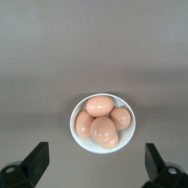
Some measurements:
The axial distance from the jaws to the eggs at <102, 128> is 9.8 centimetres.
The left/right gap between the gripper fingers and the eggs at <102, 128> measures 0.1 centimetres to the right.
